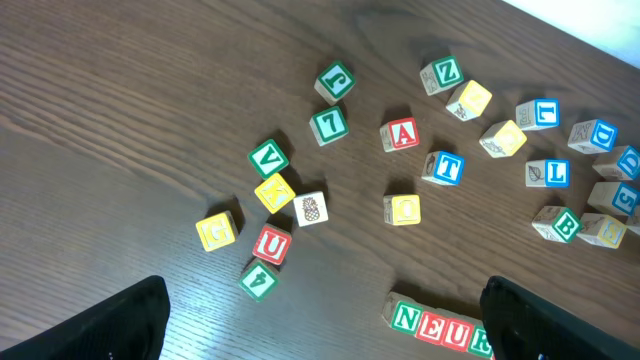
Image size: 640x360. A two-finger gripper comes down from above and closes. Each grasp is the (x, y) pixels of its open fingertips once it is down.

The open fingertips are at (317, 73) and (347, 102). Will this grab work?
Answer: Yes

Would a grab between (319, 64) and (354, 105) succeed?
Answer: Yes

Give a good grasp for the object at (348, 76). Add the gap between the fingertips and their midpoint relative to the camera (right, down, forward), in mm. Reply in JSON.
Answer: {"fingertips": [[311, 103], [352, 71]], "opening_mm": 59, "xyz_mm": [11, -101, 354]}

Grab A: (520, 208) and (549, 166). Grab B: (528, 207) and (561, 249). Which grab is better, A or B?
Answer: B

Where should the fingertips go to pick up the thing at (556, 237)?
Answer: [[534, 244], [565, 202]]

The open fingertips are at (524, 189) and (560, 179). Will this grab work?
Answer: Yes

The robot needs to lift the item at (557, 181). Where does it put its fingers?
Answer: [[537, 192], [540, 155]]

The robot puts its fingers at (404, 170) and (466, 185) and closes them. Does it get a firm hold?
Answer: Yes

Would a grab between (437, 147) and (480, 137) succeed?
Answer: No

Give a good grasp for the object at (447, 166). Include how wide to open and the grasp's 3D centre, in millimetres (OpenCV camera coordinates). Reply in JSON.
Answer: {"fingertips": [[438, 199], [442, 140]], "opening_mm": 66, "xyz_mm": [133, -12, 367]}

